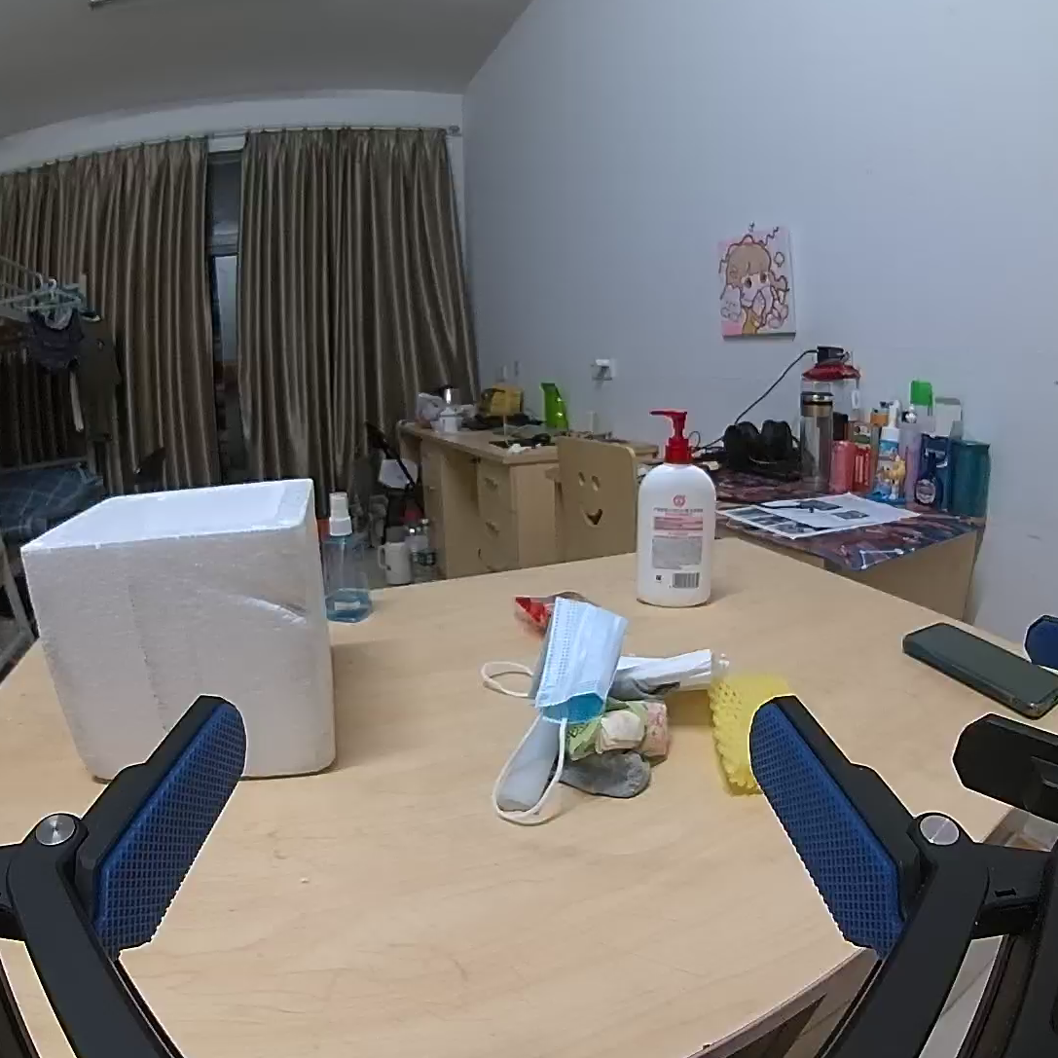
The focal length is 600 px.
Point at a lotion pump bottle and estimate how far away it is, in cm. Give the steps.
Position in the image: (675, 520)
Endpoints: (637, 508), (715, 509)
Apparent size = sqrt((715 - 637)**2 + (509 - 508)**2) = 78 px
True size ~ 7.8 cm
Depth = focal length * true size / apparent size = 600 * 7.8 / 78 = 60.0 cm
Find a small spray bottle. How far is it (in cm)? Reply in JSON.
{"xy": [345, 564], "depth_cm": 57.8}
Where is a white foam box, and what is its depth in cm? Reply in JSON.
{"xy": [182, 627], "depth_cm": 29.4}
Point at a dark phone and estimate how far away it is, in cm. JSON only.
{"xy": [985, 671], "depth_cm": 36.2}
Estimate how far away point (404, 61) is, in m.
2.888
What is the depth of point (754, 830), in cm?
26.9
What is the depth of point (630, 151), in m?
1.859
